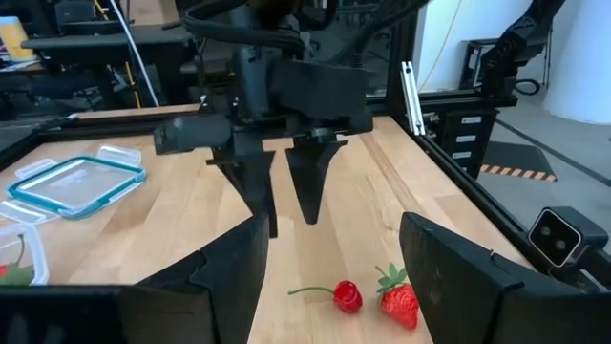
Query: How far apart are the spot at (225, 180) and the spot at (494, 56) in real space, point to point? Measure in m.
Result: Around 0.622 meters.
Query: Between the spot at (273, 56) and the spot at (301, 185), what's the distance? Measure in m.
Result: Around 0.119 meters, point to point.
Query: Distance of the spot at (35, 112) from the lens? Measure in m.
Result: The depth is 2.997 meters.
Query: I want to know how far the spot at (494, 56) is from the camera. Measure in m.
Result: The camera is 0.665 meters from the spot at (494, 56).
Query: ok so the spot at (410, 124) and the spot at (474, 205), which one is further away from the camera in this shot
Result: Farther: the spot at (410, 124)
